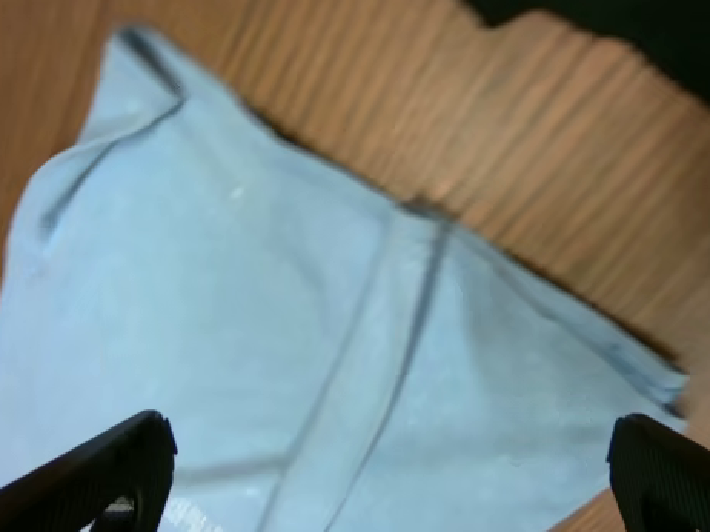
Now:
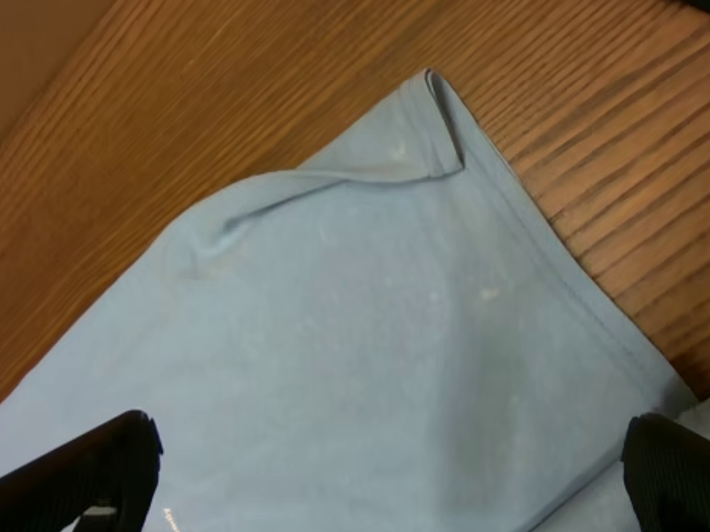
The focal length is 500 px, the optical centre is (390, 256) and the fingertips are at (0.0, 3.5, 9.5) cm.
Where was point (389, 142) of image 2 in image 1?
[124, 100]
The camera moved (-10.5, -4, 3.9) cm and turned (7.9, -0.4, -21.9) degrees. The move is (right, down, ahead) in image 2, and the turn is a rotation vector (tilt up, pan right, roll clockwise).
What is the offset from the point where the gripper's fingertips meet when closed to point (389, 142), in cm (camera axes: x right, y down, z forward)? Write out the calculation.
Match in image 1: (124, 100)
Lens distortion: small
Without the rotation = (124, 100) rotated by (-7.9, 0.4, 21.9) degrees = (201, 90)
Shift in x = 201 - 389 = -188 px
Pixels from centre = 201 - 390 = -189 px
Depth = (focal length * move right - pixels from centre * move ahead) / shift = (500 * (-10.5) - (-189) * 3.9) / (-188) = (-5250 - (-737.1)) / (-188) = -4512.9 / (-188) = 24.0 cm
Right of the camera = (x - centre x) * depth / focal length = (389 - 390) * 24.0 / 500 = 0.0 cm
Down from the camera = (y - centre y) * depth / focal length = (142 - 256) * 24.0 / 500 = -5.5 cm
From the fingertips = (right, down, depth) - fingertips = (0.0, -5.5, 24.0) - (0.0, 3.5, 9.5) = (0.0, -9.0, 14.5) cm
Would the fingertips close on that exact spot? no
